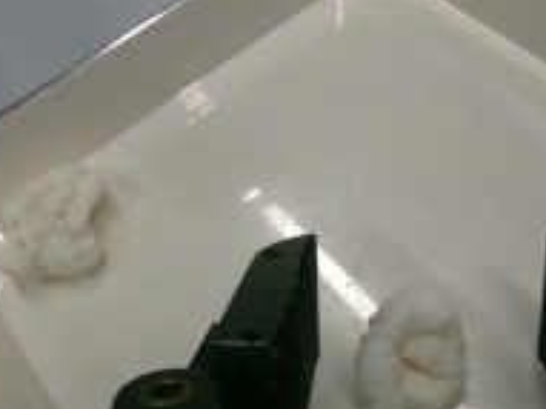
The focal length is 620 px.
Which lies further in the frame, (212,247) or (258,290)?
(212,247)

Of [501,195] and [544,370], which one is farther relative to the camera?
[501,195]

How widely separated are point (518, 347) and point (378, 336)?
27 mm

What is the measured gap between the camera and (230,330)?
0.07m

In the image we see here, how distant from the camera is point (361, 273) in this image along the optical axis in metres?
0.12

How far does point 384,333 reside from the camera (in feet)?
0.35

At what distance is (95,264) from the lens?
139 millimetres

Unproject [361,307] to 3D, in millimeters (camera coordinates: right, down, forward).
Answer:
(18, 20, 120)

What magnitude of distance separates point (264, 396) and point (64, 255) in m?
0.08

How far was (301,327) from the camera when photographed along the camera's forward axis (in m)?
0.09

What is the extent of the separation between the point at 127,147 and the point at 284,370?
0.10m

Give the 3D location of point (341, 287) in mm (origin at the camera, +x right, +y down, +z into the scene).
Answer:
(14, 17, 124)

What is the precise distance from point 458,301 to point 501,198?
1.01 inches

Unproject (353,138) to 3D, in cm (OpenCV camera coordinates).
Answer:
(1.9, -1.5, 14.4)

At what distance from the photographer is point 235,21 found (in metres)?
0.17

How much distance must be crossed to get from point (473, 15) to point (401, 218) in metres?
0.06

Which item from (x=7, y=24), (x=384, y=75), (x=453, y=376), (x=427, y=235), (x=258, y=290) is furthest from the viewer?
(x=7, y=24)

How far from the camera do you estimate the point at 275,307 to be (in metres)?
0.08

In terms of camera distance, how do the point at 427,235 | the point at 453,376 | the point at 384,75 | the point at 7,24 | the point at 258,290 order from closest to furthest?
the point at 258,290 < the point at 453,376 < the point at 427,235 < the point at 384,75 < the point at 7,24

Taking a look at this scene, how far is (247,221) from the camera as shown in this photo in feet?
0.46

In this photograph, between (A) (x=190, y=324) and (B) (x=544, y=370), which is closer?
(B) (x=544, y=370)

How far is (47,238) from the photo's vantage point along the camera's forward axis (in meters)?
0.14

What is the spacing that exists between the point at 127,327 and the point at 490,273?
74 millimetres
